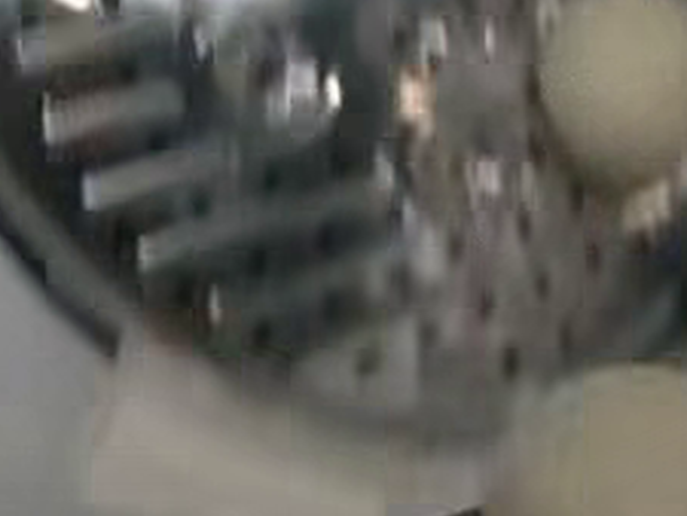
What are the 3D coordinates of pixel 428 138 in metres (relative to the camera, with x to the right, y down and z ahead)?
(0.033, -0.044, 0.377)

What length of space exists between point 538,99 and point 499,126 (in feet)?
0.061

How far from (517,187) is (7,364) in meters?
0.234

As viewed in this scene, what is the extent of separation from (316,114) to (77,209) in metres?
0.085

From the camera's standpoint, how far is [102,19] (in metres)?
0.356

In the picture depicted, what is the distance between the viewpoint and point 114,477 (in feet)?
1.537

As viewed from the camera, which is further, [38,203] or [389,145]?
[389,145]

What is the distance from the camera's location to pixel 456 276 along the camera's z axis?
36.9 centimetres

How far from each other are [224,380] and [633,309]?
14.4cm

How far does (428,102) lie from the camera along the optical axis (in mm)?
379

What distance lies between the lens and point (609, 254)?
377mm

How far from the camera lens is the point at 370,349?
35.9 centimetres

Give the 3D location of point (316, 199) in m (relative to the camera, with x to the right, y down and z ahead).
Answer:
(-0.008, -0.020, 0.365)

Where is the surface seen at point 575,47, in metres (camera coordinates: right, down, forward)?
(0.085, -0.078, 0.365)

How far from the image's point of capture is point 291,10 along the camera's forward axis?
37.2cm

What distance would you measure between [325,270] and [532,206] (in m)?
0.082

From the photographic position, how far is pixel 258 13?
369 millimetres

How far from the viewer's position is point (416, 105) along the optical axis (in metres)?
0.377

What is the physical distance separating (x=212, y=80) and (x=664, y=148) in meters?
0.161
